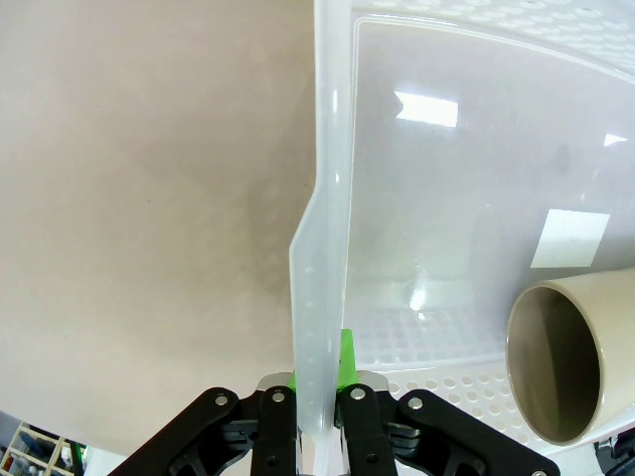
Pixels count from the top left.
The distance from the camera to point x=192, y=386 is 9.0 inches.
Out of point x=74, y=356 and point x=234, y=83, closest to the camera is point x=234, y=83.
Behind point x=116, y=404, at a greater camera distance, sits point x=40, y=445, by 64.4 inches.
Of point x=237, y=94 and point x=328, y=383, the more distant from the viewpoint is point x=237, y=94.
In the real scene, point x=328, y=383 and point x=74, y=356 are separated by 8.8 inches, point to point.
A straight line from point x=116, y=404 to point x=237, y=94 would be 10.3 inches long.
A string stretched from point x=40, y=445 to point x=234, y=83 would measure 126.1 inches.
